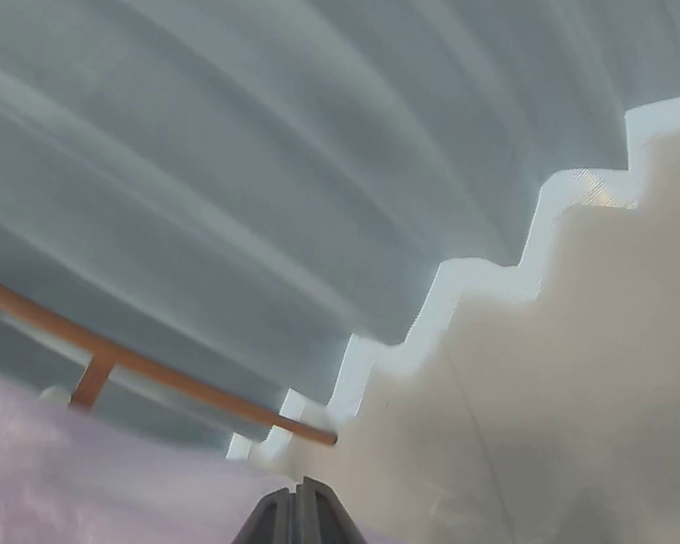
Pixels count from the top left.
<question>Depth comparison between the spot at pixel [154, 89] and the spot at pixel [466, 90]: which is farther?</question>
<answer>The spot at pixel [466, 90]</answer>
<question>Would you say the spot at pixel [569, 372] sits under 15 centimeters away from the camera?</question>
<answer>No</answer>
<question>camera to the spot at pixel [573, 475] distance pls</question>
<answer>~27 centimeters</answer>
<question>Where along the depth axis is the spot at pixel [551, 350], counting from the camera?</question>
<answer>~37 centimeters</answer>
